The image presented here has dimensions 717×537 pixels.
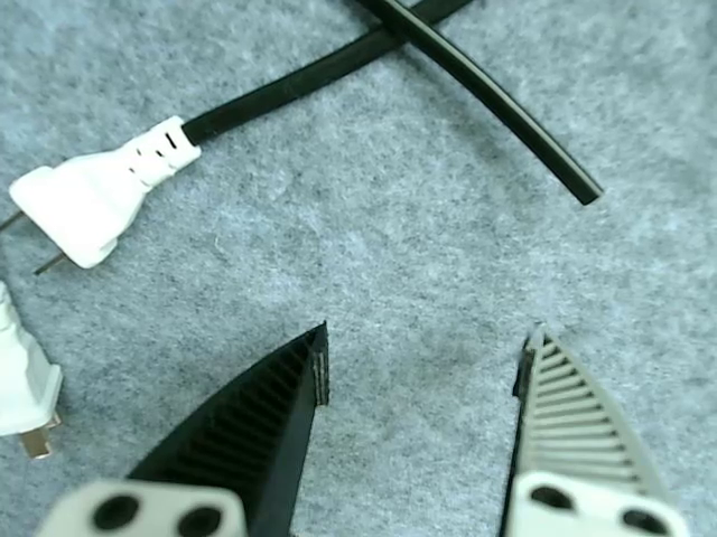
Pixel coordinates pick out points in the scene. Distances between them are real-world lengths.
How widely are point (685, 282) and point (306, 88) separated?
0.105 metres

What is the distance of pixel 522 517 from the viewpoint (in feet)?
0.228

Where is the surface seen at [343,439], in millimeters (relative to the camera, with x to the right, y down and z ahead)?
(-5, 55, 162)

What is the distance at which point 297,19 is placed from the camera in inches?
3.90

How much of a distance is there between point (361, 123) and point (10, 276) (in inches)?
3.95

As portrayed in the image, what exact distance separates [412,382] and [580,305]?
0.051 metres

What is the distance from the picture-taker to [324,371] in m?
0.121

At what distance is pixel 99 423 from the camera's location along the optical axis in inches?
6.38

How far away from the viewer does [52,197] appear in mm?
107

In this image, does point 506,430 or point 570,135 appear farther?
point 506,430

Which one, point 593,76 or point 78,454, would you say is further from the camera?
point 78,454

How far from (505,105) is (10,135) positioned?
107 millimetres

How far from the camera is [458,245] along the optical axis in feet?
0.408

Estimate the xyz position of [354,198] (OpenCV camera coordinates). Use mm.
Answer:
(-1, -16, 118)

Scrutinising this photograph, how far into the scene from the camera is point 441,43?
0.306 ft

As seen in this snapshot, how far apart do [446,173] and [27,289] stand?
0.113 meters

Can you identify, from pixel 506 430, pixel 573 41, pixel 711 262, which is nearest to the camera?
pixel 573 41

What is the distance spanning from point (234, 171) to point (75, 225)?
0.036 metres

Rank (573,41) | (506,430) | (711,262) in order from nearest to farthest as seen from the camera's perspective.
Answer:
(573,41), (711,262), (506,430)

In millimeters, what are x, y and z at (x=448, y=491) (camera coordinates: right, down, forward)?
(31, 78, 177)

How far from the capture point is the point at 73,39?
0.102m

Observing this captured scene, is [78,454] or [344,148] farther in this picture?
[78,454]

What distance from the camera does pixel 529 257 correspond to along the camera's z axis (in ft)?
0.414
